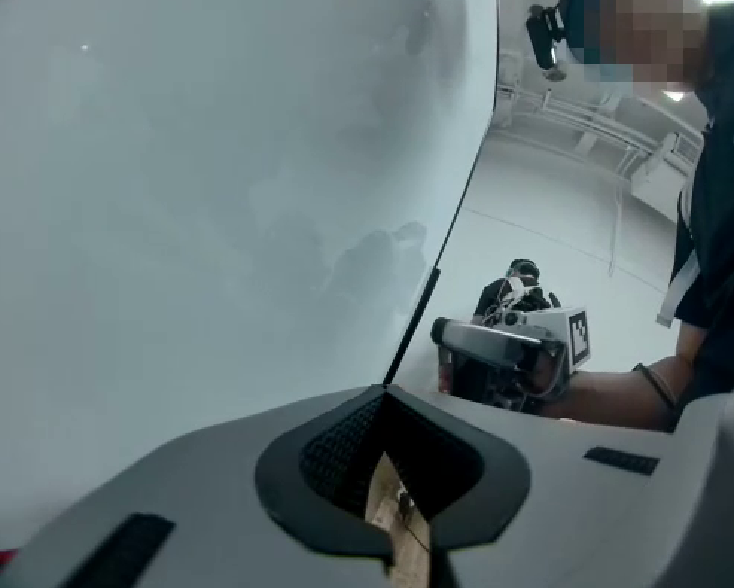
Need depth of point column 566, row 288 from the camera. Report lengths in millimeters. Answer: Around 1529 mm
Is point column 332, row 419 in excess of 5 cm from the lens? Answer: Yes
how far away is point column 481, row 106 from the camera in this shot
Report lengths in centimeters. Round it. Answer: Around 37 cm
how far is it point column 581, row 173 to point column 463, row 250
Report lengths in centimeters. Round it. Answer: Around 154 cm
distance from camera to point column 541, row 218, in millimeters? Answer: Around 1639 mm
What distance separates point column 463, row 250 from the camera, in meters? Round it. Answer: Around 1.87 m
